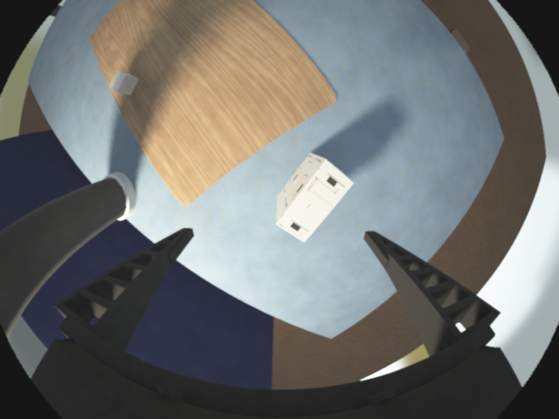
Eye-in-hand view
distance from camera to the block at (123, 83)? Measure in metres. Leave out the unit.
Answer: 0.171
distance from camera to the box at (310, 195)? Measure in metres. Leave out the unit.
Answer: 0.172
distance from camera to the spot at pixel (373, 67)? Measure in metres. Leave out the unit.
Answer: 0.199
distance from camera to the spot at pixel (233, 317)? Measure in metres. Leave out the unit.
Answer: 0.603
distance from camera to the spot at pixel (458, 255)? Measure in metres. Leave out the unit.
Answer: 1.412
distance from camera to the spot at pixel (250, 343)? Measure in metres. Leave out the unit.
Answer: 0.545
